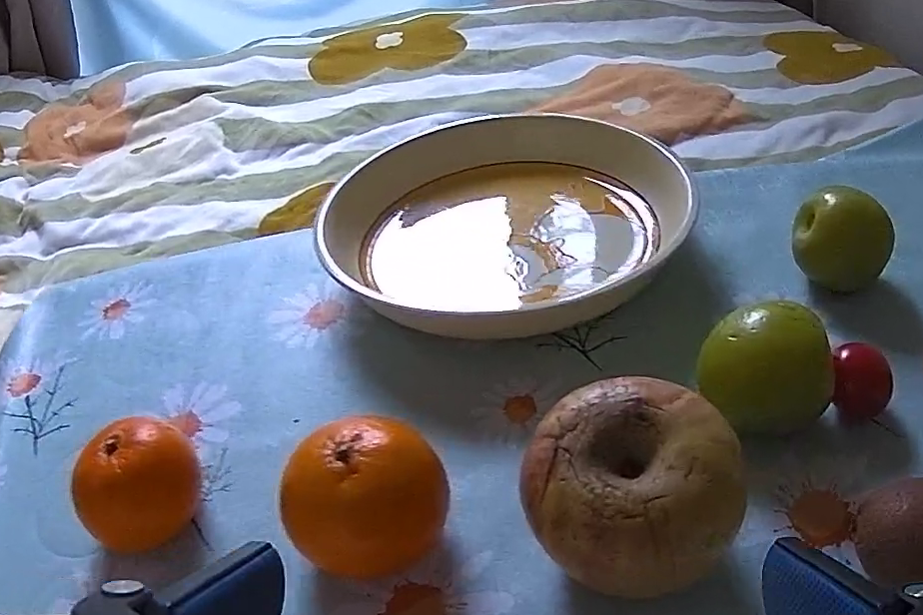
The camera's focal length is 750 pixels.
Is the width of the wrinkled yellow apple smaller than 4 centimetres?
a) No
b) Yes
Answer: a
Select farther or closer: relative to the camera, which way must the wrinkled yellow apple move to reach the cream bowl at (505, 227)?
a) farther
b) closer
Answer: a
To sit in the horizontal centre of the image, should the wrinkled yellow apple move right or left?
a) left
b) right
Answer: a
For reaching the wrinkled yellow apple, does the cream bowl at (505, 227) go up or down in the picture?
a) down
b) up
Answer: a
